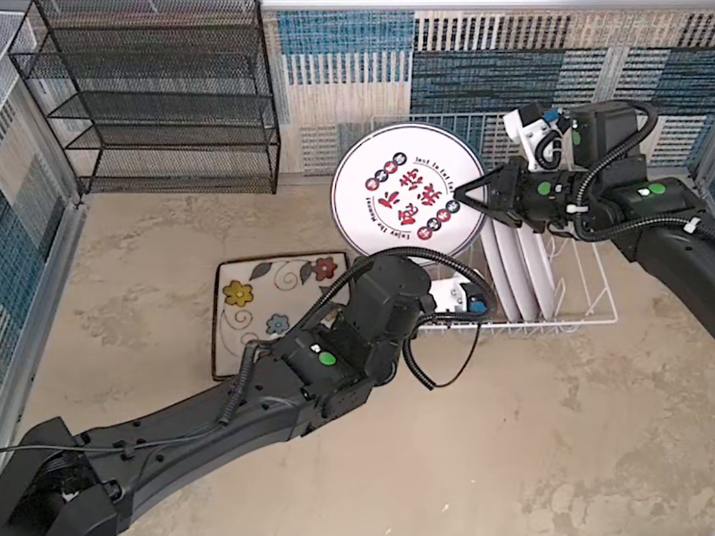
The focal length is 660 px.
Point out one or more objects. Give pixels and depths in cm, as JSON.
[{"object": "black wire shelf", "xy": [155, 95], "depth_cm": 112.1}]
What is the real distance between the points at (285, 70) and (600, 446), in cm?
75.1
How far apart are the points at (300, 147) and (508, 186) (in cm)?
56.5
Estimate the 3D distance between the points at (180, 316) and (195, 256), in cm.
12.6
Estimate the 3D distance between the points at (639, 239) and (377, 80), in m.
0.62
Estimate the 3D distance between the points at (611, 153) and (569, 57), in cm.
49.7
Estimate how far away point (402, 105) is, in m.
1.16
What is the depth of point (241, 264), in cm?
106.2
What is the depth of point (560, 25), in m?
1.04
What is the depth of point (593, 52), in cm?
107.9
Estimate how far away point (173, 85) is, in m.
1.11
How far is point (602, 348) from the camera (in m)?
1.00
